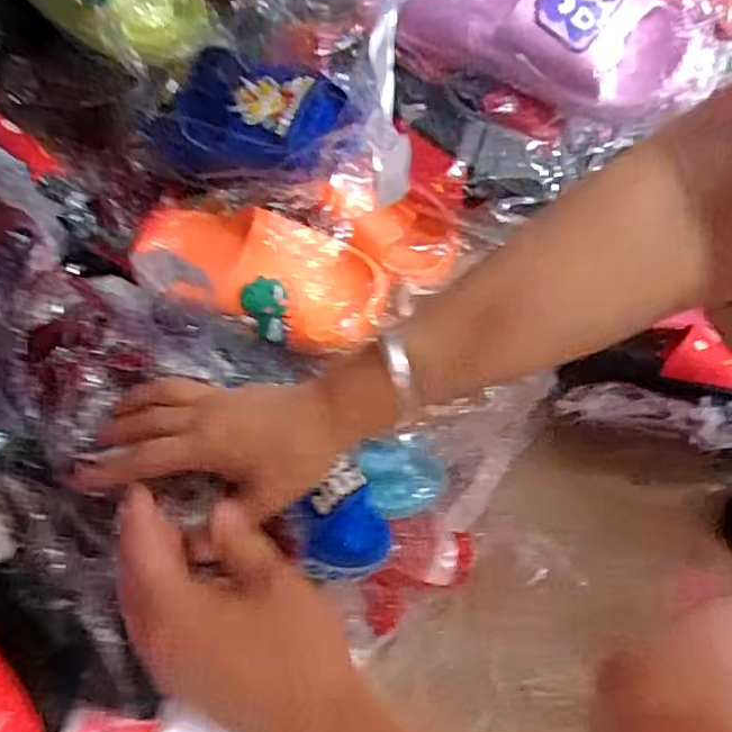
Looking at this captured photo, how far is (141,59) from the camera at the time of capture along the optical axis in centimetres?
55.1

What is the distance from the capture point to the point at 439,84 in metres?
0.54

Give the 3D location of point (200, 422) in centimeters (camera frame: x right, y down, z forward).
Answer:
(-9.7, 3.4, 37.6)

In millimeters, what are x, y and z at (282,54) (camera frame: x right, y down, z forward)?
(-65, -240, 537)

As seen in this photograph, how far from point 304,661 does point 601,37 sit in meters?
0.46

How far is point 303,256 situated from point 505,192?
15.4cm

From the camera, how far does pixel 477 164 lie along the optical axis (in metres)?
0.48

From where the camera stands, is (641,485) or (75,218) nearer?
(75,218)

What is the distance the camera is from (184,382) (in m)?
0.41

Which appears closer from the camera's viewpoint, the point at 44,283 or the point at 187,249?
the point at 44,283

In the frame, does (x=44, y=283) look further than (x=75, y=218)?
No

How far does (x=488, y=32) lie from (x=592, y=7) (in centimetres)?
7.6

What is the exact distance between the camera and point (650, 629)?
589 mm

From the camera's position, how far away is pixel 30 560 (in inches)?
15.20

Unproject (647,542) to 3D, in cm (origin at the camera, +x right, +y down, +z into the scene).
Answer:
(29.6, 18.7, 65.2)

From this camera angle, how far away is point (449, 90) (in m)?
0.54

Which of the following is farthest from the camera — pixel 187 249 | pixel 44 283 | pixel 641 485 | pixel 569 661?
pixel 641 485

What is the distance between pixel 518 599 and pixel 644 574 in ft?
0.45

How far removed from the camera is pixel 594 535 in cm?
65.9

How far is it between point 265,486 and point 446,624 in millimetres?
331

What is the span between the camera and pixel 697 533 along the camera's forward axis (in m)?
0.65

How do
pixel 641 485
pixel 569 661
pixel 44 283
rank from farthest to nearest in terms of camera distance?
pixel 641 485 > pixel 569 661 > pixel 44 283

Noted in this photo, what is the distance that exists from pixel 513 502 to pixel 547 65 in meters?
0.41
